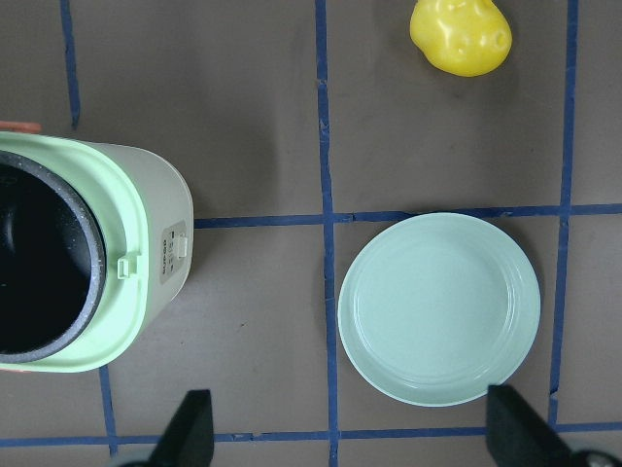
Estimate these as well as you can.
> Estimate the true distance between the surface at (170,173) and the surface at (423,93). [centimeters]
24.9 centimeters.
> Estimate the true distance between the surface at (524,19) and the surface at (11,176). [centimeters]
46.5 centimeters.
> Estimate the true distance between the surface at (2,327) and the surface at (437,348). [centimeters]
38.8 centimeters.
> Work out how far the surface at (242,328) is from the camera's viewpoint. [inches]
18.8 inches.
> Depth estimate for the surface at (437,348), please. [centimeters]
47.1 centimeters.
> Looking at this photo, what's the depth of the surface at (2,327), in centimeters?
32.4 centimeters.
